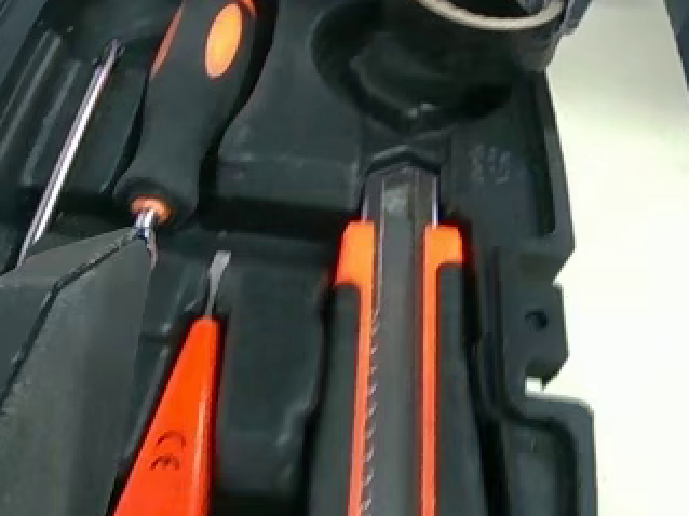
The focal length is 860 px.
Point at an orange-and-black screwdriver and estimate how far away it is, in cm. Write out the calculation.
Pixel: (201, 61)
Opposite edges: (145, 98), (221, 129)
Span in the image = sqrt((221 - 145)^2 + (129 - 98)^2) = 82 px
Real span ≈ 2.1 cm
Depth = focal length * real span / span in the image = 860 * 2.1 / 82 = 22.0 cm
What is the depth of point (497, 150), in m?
0.21
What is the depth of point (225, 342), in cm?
17.4
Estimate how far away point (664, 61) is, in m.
0.28
